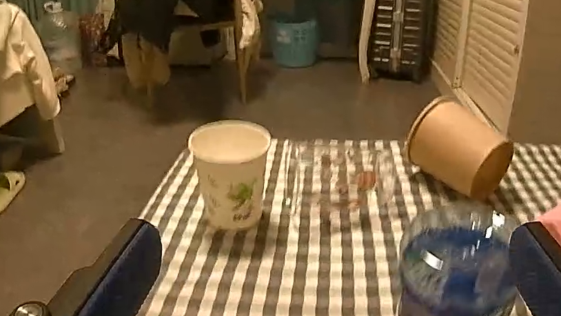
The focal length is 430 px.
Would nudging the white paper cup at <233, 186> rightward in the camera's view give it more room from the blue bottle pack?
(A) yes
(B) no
(B)
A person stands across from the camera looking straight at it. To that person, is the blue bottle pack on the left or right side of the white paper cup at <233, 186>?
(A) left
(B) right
(A)
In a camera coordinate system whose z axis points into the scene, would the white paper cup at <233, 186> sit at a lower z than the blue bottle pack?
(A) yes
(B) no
(B)
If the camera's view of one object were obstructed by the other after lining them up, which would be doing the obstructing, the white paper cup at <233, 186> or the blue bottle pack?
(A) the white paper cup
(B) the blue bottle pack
(B)
